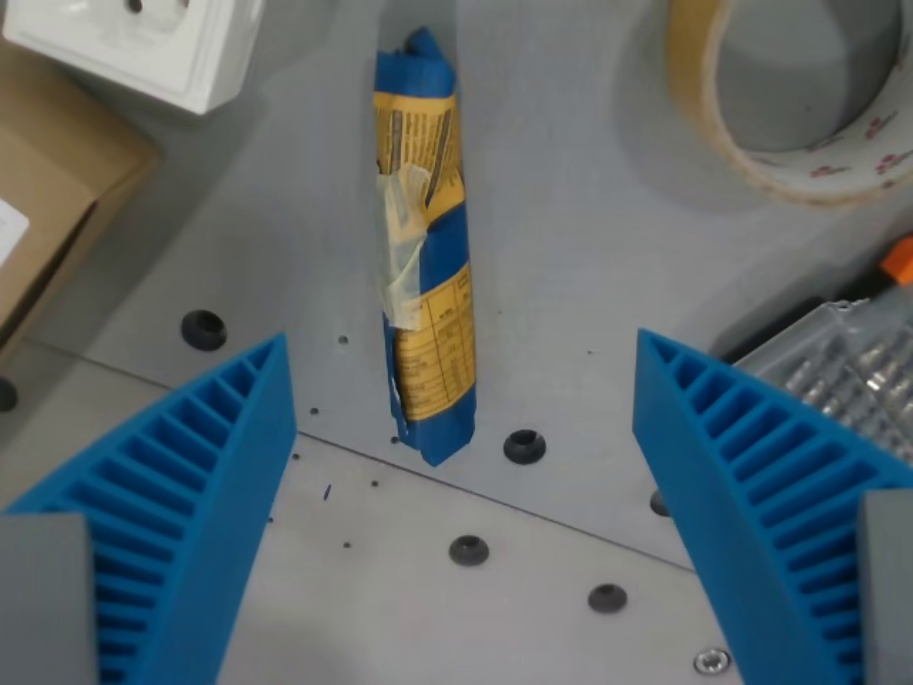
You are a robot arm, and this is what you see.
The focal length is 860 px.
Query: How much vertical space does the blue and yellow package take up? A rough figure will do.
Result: The blue and yellow package rises 4 centimeters from the table.
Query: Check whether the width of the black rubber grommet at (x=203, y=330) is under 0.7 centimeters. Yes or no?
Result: no
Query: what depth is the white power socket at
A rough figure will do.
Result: From the lens, the white power socket is about 25 centimeters away.
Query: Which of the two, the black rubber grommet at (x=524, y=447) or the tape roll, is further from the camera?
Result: Seen from the camera, of the black rubber grommet at (x=524, y=447) and the tape roll the further one is the black rubber grommet.
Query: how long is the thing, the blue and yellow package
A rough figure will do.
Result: At full length, the blue and yellow package measures close to 15 centimeters.
